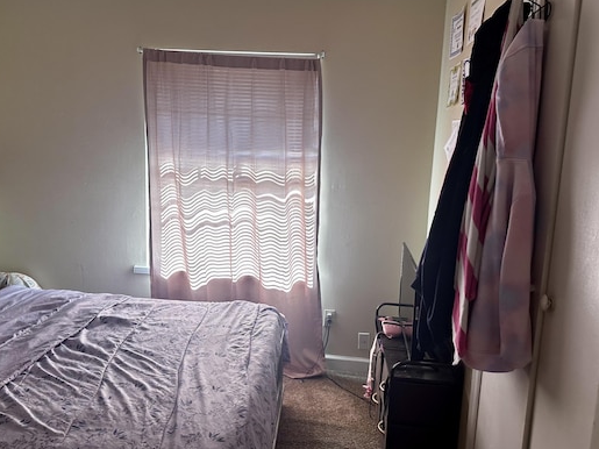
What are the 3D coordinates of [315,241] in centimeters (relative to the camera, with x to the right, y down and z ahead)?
(10, 11, 305)

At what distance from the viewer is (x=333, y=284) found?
3.16m

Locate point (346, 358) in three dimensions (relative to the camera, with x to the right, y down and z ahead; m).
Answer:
(0.31, 0.91, 3.21)

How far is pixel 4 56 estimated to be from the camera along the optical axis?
9.94 feet

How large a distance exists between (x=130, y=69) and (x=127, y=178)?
0.70m

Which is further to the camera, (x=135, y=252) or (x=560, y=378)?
(x=135, y=252)

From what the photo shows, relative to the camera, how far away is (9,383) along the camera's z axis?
1.68 meters

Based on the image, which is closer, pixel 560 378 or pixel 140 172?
pixel 560 378

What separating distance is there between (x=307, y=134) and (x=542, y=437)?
2.14 m

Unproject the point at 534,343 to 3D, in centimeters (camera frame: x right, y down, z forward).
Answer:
(63, 32, 128)

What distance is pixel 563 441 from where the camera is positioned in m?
1.12

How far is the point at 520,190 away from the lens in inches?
49.7

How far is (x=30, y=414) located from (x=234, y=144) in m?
1.93

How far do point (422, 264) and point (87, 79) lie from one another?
2.54 metres

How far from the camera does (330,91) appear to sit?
2.97m

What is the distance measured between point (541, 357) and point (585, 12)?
85cm

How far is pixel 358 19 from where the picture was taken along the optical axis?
114 inches

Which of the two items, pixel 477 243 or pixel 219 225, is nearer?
pixel 477 243

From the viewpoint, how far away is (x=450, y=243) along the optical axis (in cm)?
150

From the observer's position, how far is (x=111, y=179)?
3116 mm

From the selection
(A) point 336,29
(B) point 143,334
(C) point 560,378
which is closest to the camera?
(C) point 560,378

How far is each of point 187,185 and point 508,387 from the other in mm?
2225

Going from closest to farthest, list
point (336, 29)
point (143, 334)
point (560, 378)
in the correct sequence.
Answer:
1. point (560, 378)
2. point (143, 334)
3. point (336, 29)
